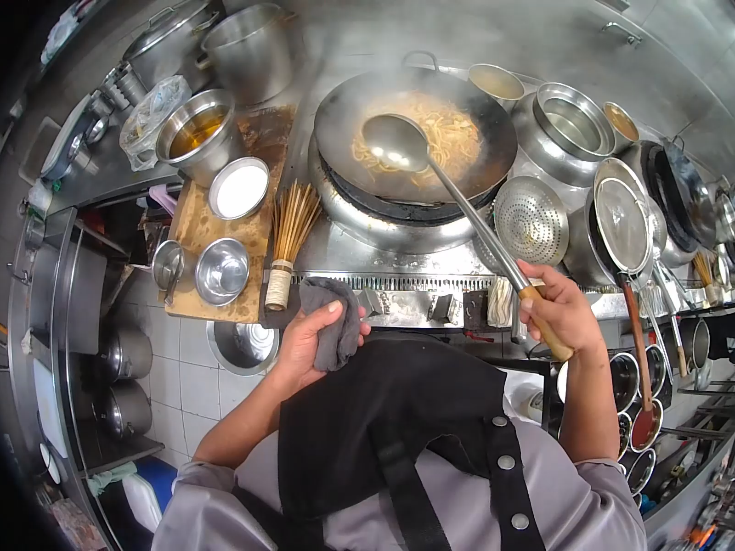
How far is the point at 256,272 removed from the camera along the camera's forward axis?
0.615 m

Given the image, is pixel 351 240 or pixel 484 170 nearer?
pixel 484 170

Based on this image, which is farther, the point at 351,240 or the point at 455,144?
the point at 351,240

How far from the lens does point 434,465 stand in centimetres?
18.5

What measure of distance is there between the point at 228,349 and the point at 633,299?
4.210ft

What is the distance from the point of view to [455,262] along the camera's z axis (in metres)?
0.668

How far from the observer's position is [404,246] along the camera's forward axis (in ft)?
2.206

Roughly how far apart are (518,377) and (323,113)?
117.2cm

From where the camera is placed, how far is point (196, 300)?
605 millimetres

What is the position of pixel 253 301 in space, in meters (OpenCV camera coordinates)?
(-0.256, 0.057, 0.598)

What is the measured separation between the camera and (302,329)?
323 millimetres

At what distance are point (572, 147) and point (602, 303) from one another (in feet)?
1.548

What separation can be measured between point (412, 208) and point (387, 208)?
0.054 metres

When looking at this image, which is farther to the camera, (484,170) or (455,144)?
(455,144)

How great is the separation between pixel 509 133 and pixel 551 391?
610 millimetres

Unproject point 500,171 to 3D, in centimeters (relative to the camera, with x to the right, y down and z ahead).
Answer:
(26.3, -21.2, 50.1)

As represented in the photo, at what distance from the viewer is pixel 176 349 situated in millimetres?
1314

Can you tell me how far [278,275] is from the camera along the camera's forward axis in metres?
0.566

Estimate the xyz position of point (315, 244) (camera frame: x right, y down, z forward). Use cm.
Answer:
(-12.9, -7.5, 68.7)

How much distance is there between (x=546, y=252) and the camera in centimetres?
61.4

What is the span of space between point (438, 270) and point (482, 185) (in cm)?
23.5
